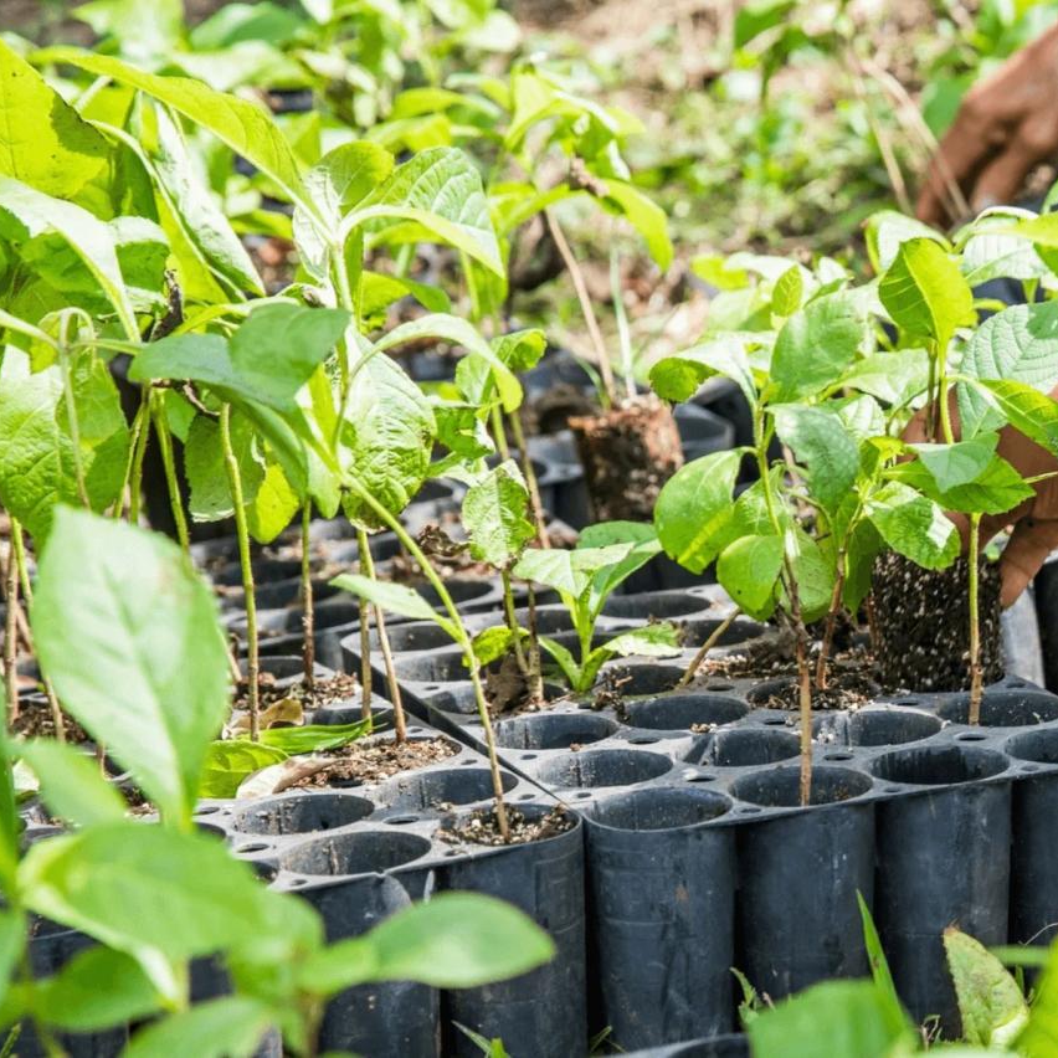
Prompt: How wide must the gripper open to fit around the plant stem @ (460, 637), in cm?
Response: 0.4 centimetres

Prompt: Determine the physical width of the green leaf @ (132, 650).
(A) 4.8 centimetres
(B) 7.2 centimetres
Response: A

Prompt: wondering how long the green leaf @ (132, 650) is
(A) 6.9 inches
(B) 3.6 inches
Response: B

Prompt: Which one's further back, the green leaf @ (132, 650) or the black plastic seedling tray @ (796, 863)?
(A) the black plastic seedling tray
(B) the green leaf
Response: A

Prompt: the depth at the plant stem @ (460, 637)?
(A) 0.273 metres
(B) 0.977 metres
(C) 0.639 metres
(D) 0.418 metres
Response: B

